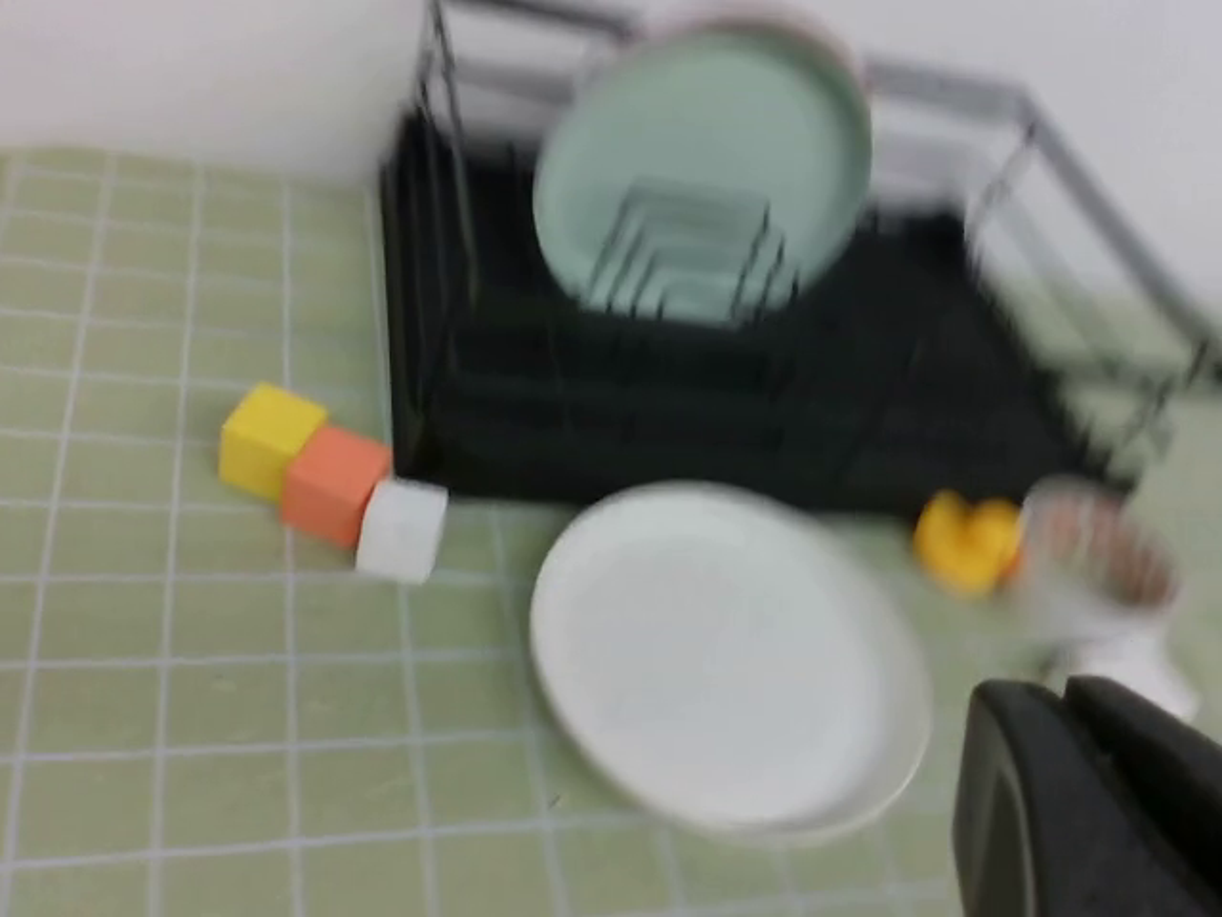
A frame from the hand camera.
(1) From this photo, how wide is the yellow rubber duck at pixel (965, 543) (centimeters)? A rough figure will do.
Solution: around 5 cm
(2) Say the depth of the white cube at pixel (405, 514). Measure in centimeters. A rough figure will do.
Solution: around 51 cm
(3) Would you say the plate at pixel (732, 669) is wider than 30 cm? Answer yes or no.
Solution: no
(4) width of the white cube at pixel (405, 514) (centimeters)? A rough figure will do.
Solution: around 3 cm
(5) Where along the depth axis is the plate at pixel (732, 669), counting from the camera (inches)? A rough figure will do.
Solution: around 21 in
